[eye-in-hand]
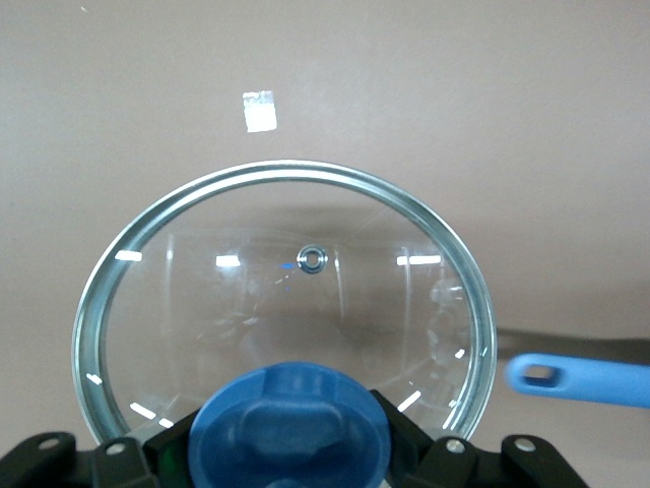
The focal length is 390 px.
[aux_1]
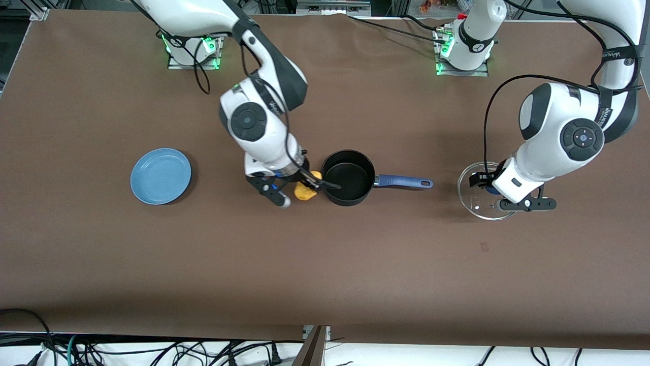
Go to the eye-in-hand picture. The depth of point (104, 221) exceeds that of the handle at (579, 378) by 9.0 centimetres.
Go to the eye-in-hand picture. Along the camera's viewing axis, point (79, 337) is 17.2 centimetres out.
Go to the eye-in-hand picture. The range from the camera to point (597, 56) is 30.3 centimetres.
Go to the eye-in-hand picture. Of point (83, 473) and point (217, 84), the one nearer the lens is point (83, 473).
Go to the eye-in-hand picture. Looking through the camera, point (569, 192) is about 32.5 centimetres away.
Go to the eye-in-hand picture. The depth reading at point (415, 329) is 33.7 centimetres.
